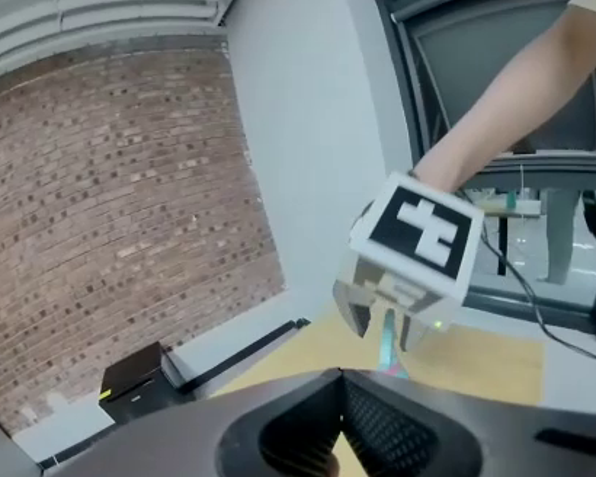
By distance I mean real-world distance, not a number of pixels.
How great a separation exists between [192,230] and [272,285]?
2.571ft

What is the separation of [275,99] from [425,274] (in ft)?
4.80

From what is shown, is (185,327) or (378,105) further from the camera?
(185,327)

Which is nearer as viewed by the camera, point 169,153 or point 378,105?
point 378,105

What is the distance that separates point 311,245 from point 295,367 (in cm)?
95.8

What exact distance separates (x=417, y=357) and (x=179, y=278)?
5.048 ft

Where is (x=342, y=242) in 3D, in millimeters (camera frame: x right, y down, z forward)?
(237, 18, 1166)

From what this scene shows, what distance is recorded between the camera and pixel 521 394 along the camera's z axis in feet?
0.68

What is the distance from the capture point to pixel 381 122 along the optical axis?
805 millimetres

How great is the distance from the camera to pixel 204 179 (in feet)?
5.09

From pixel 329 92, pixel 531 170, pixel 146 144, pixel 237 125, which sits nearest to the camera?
pixel 531 170

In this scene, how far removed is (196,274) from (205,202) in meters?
0.51

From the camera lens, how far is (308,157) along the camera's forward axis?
1182mm

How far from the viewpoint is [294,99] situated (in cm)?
113.0

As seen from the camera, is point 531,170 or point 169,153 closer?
point 531,170

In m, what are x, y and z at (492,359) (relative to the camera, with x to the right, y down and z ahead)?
(0.400, 0.252, 0.308)

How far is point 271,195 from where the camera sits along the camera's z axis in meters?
1.66

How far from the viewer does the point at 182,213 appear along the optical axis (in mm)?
1484

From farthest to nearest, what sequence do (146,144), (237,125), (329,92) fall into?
(237,125)
(146,144)
(329,92)

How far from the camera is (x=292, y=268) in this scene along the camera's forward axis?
5.754 ft

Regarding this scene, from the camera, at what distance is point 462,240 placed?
118 millimetres

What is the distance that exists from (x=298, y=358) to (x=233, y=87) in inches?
76.11

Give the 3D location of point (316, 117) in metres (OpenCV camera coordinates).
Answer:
(0.075, -0.611, 1.044)
